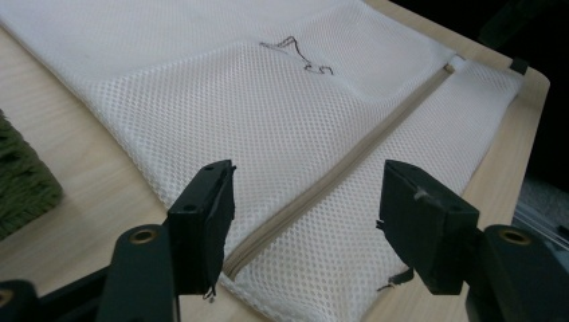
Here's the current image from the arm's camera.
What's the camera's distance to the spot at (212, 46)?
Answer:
approx. 29.4cm
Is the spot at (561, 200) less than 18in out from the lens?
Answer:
no
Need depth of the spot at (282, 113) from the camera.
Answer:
approx. 24.2cm
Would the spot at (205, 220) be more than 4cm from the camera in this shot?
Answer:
yes
